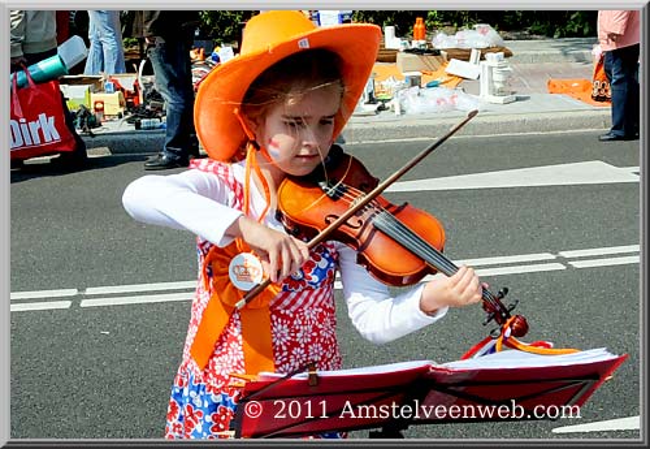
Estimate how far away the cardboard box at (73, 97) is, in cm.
912.5
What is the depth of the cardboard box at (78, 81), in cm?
939.1
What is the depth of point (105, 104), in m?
9.180
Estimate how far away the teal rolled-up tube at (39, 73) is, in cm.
759.0
